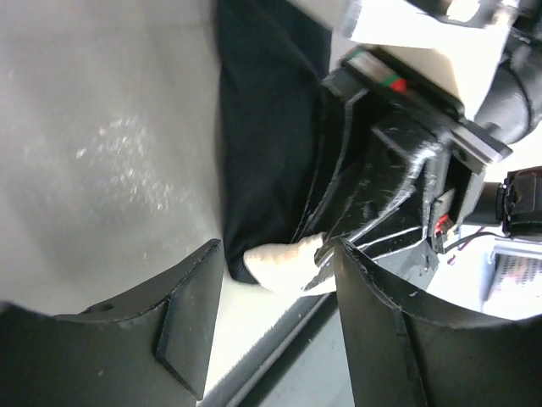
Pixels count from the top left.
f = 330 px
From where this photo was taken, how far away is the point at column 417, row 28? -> 8.6cm.
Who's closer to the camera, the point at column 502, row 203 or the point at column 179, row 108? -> The point at column 179, row 108.
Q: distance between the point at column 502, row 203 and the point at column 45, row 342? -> 49.0cm.
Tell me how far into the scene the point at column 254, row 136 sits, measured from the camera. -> 18.2cm.
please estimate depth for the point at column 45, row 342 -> 4.2cm.
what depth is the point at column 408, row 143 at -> 11.8cm.
